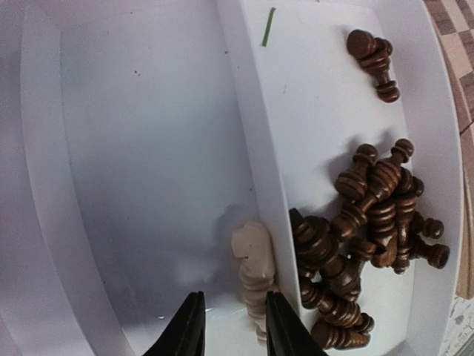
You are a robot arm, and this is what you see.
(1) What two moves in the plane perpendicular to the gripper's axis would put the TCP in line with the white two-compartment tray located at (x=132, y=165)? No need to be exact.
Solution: left 43mm and up 48mm
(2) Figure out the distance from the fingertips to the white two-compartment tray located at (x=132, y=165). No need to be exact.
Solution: around 71mm
